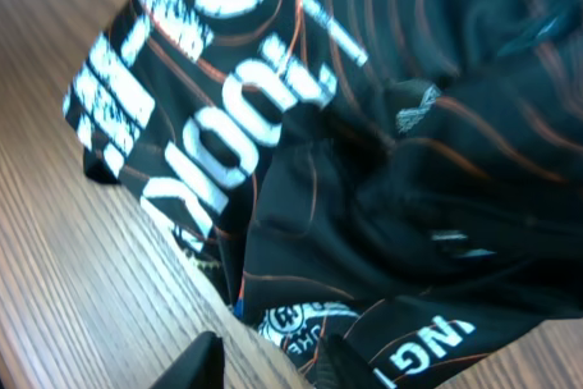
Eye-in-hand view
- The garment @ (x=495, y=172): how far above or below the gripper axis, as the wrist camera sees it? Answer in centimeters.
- Up 3.1 cm
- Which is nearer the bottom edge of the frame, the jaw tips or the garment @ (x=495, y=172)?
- The jaw tips
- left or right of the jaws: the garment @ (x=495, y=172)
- Right
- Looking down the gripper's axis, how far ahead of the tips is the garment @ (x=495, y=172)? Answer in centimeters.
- 3.6 cm
